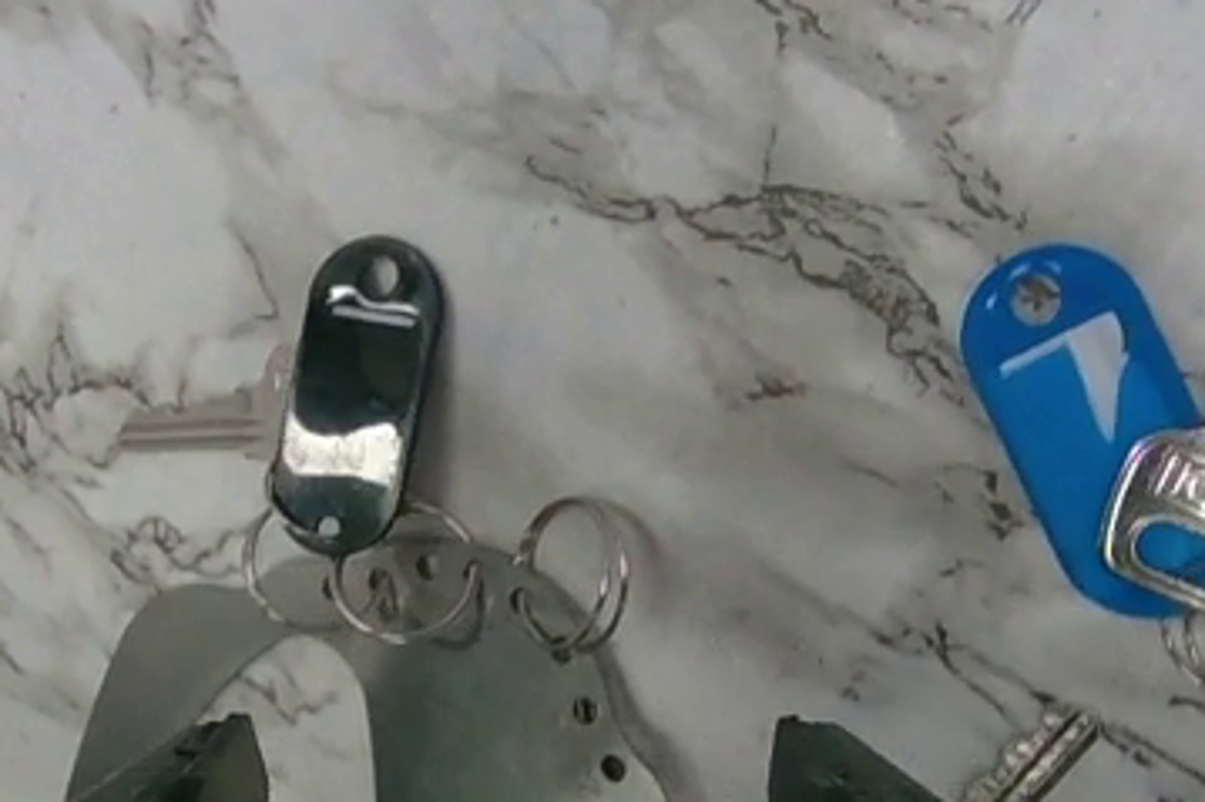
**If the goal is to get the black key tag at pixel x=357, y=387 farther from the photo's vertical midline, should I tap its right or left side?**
right

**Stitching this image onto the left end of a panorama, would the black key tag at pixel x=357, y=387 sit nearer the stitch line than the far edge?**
no

